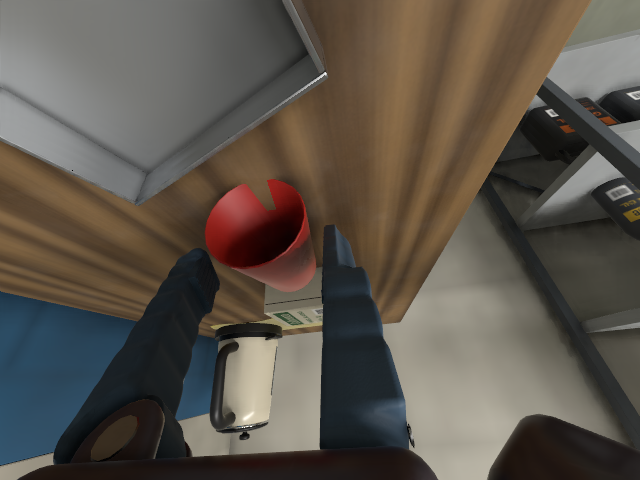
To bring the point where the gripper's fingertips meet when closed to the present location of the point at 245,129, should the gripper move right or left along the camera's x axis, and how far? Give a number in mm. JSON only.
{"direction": "left", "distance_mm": 41}

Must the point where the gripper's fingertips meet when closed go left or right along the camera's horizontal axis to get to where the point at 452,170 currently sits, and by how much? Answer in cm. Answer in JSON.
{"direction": "right", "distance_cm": 10.0}

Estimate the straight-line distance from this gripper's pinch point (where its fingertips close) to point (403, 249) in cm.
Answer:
14.4

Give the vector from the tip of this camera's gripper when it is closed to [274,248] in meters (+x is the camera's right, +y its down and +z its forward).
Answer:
(-0.056, 0.005, 0.058)

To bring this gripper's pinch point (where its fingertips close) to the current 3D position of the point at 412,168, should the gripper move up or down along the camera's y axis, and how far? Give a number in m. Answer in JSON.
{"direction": "up", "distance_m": 0.060}

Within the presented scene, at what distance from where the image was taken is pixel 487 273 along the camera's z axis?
86.7cm

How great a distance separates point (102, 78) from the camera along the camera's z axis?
0.107 metres

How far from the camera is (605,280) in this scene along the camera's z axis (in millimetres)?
783

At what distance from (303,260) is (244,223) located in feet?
0.216

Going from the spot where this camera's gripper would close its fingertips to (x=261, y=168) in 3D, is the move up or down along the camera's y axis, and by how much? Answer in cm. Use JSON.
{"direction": "up", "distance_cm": 5.6}

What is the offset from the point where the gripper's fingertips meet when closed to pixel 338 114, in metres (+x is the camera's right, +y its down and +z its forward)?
(0.006, -0.079, -0.059)

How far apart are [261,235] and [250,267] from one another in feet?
0.285

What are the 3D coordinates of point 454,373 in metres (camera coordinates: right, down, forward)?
(0.436, 0.432, 0.735)

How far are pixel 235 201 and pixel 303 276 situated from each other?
86 millimetres

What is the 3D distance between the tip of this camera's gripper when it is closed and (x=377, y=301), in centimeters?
35.7

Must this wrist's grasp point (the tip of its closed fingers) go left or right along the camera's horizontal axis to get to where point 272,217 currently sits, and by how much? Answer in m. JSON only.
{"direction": "left", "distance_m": 0.050}

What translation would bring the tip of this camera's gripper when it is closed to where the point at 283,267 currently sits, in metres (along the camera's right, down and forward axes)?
(-0.031, 0.015, -0.033)

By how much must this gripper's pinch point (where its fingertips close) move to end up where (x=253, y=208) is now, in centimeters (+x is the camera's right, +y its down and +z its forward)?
(-6.3, -3.2, 0.5)

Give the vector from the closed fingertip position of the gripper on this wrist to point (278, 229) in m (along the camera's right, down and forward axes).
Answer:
(-0.048, -0.015, 0.038)

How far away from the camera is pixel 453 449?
0.649 meters
